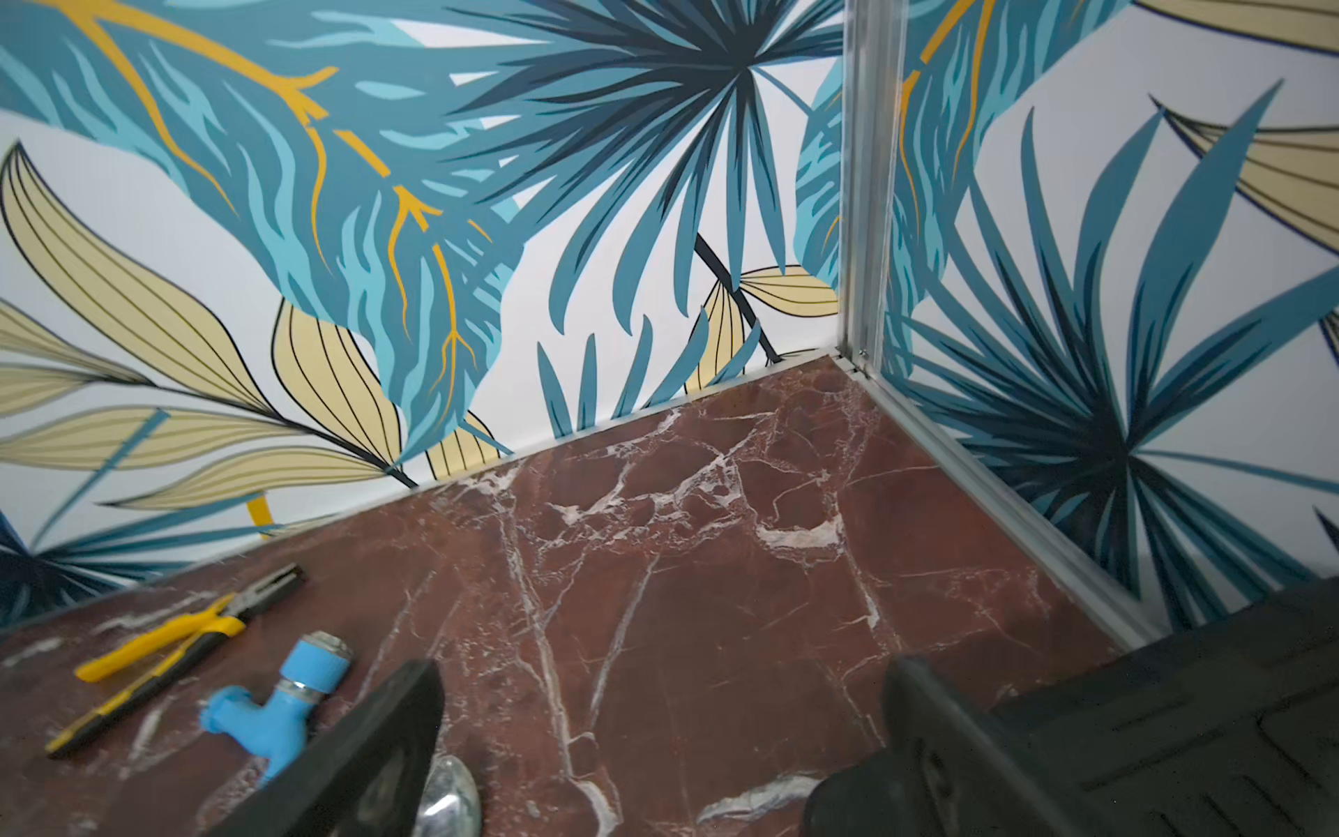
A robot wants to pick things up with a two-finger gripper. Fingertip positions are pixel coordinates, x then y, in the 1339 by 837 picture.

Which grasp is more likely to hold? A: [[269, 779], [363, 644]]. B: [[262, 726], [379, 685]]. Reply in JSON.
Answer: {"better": "A", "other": "finger_hits_object"}

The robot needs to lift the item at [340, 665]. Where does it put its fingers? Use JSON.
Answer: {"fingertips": [[242, 774], [347, 633]]}

